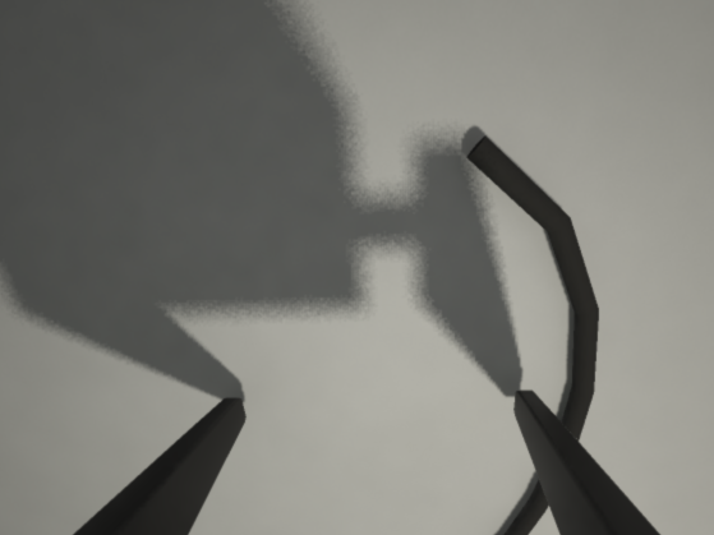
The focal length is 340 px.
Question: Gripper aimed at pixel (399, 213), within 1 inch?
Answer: No

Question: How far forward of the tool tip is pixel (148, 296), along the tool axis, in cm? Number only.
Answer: 0.6

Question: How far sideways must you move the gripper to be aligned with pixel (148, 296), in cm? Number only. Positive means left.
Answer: +7.0

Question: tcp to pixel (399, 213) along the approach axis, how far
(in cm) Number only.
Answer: 0.6

